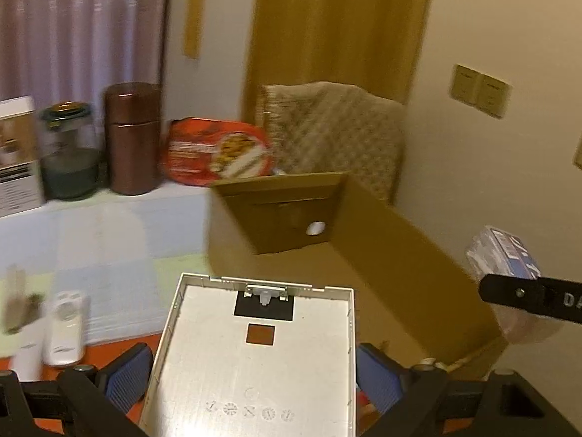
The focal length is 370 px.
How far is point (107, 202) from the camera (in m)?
0.634
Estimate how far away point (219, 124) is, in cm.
66.7
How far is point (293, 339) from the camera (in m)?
0.160
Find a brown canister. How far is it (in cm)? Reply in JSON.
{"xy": [132, 138], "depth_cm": 60.7}
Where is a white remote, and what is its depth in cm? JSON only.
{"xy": [65, 327], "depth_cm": 38.8}
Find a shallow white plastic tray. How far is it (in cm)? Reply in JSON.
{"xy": [256, 365], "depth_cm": 15.2}
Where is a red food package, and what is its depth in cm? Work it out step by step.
Location: (219, 150)
Endpoints: (165, 149), (272, 158)
Apparent size = √((272 − 165)² + (158 − 149)²) = 107 px
True size ≈ 20.7 cm
Distance = focal length × true size / apparent size = 370 × 20.7 / 107 = 71.6 cm
